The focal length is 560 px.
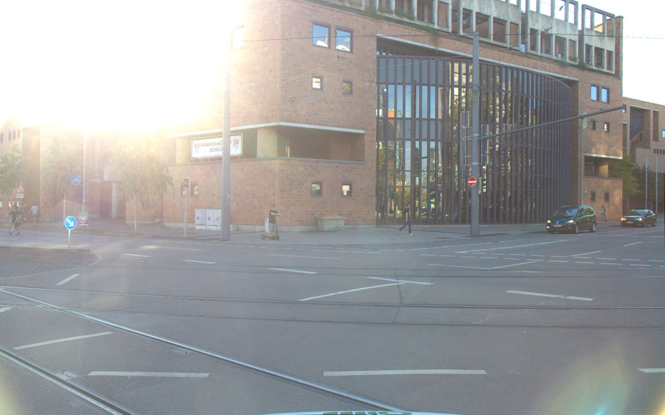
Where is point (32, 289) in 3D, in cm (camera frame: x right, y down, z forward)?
(-564, 150, 1031)

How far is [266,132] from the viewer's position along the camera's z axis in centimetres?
3607

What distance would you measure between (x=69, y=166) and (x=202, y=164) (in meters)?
9.88

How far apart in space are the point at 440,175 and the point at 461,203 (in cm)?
448

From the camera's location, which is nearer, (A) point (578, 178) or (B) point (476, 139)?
(B) point (476, 139)

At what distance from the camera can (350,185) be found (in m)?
38.0

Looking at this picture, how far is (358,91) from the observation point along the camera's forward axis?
38.4 metres

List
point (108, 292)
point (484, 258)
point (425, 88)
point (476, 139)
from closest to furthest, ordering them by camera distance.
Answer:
1. point (108, 292)
2. point (484, 258)
3. point (476, 139)
4. point (425, 88)

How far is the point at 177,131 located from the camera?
1627 inches

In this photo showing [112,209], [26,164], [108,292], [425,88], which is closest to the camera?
[108,292]

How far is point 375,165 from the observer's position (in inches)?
1542

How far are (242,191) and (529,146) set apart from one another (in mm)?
22602

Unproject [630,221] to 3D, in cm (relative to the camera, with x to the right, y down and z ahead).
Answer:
(2409, 134, 4603)

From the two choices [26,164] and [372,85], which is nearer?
[372,85]

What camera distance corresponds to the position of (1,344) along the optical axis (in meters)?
6.35

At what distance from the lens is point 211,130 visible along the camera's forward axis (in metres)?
38.9

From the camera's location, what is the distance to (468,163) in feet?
113

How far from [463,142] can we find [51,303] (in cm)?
2926

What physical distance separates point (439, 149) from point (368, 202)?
9.36 m

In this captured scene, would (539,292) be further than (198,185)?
No

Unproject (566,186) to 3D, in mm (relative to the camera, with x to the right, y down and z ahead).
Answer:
(20219, -1464, 49374)

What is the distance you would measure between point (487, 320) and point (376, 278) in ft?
14.0

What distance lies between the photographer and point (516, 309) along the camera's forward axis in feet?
27.4
